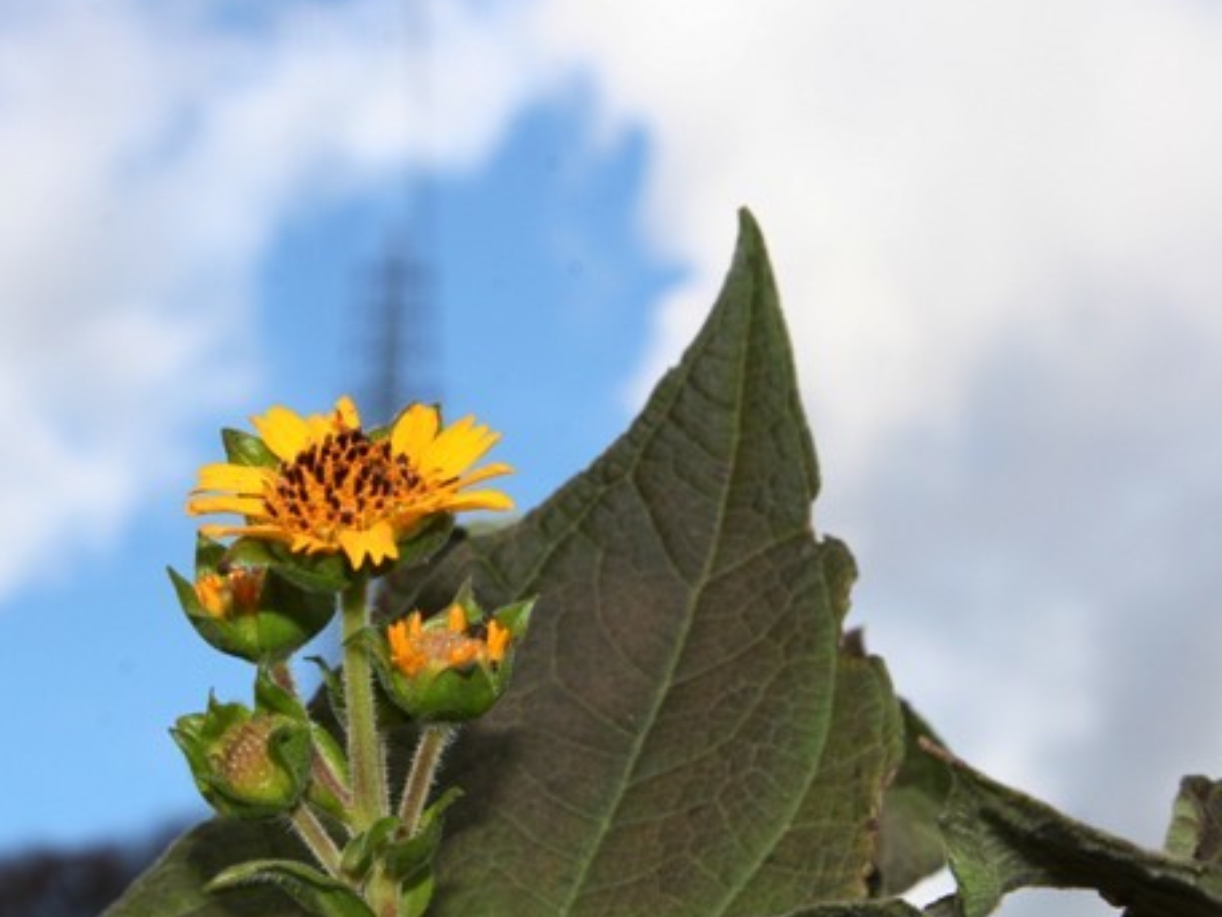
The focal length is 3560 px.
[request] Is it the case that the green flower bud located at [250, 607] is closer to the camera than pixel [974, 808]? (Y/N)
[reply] N
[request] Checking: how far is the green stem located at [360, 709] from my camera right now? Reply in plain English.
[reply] The green stem located at [360, 709] sits about 0.376 m away.
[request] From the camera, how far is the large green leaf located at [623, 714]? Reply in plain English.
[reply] I'd say 0.403 m.
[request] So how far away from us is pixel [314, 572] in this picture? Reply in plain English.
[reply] That's 0.386 m.
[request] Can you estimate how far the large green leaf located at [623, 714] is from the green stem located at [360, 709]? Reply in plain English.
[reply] They're about 0.040 m apart.
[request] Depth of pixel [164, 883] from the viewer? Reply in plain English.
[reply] It's about 0.410 m away.
